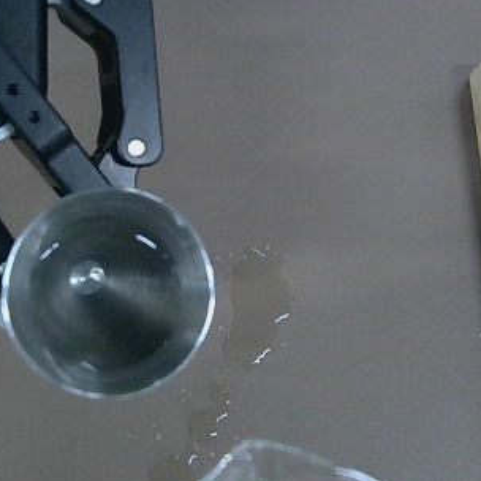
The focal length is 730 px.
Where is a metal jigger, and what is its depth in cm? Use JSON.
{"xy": [109, 272], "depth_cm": 18.5}
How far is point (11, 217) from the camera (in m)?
0.372
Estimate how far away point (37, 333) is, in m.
0.171
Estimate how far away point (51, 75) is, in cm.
39.7
